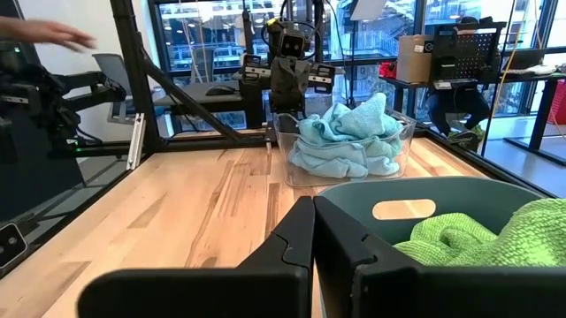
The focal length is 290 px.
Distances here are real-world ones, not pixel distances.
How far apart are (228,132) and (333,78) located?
1.054 ft

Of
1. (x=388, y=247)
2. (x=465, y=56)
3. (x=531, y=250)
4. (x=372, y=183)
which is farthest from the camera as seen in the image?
(x=465, y=56)

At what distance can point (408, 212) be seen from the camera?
0.436m

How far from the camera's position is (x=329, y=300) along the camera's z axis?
0.080 metres

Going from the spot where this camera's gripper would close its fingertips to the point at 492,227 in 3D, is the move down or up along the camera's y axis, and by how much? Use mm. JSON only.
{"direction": "down", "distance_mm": 44}

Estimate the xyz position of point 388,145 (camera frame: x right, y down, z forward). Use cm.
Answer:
(18.1, -2.4, 51.8)

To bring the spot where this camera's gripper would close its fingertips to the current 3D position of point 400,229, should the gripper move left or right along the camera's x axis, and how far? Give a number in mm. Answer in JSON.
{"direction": "right", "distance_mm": 105}

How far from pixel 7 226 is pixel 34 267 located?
6.2cm

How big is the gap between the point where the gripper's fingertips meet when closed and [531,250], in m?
0.092

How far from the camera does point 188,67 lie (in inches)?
147.18

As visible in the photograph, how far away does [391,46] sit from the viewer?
365.4 centimetres

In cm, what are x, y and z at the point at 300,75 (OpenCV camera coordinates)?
(2.2, -15.8, 54.4)

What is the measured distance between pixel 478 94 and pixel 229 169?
3.179 m

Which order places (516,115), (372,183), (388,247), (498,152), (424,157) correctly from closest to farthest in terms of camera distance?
1. (388,247)
2. (372,183)
3. (424,157)
4. (498,152)
5. (516,115)

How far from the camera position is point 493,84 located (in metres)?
2.413

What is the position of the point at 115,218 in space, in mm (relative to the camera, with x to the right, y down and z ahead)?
(-282, 98, 463)

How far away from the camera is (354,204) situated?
11.20 inches

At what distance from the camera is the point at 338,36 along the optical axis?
11.649ft

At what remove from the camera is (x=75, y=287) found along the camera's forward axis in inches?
12.86

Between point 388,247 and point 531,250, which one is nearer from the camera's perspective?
point 388,247

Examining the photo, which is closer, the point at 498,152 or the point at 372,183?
the point at 372,183

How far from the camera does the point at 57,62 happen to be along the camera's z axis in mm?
2588

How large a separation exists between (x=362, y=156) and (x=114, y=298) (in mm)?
503

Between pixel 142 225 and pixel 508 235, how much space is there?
45.6cm

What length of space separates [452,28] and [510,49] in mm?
643

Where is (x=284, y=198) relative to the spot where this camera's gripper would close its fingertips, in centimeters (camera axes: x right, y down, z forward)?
(-1.8, 5.1, 39.2)

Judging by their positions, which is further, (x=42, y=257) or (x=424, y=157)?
(x=424, y=157)
